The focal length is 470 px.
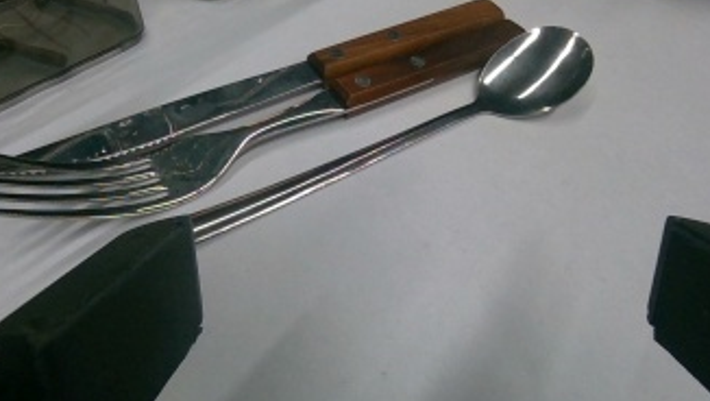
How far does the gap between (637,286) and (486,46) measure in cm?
11.3

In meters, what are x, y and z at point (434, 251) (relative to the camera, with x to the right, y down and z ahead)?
(0.025, 0.016, 0.146)

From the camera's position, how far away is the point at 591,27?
0.778 feet

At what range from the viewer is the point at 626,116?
0.645 feet

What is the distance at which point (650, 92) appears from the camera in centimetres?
20.9

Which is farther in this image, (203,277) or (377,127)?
(377,127)

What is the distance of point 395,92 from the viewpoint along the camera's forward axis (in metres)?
0.181

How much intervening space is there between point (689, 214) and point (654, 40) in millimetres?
117

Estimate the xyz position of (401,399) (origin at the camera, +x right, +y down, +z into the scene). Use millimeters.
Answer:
(12, 50, 119)

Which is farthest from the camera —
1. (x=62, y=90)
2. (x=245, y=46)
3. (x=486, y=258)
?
(x=245, y=46)

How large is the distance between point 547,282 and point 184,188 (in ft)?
0.380

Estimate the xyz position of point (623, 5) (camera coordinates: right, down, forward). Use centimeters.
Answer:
(15.0, -10.9, 25.5)

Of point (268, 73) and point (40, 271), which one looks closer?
point (40, 271)

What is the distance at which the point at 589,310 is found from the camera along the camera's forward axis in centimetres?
13.9

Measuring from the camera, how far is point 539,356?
0.129 meters

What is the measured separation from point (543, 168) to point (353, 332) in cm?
9.6

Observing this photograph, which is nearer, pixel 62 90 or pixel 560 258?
pixel 560 258

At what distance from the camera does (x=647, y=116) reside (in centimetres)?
19.8

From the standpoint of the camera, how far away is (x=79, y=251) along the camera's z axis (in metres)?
0.133

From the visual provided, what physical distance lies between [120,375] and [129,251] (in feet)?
0.057

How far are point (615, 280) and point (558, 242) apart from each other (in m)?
0.021

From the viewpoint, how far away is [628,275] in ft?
0.485

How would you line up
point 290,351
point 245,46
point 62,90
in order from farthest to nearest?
point 245,46 → point 62,90 → point 290,351
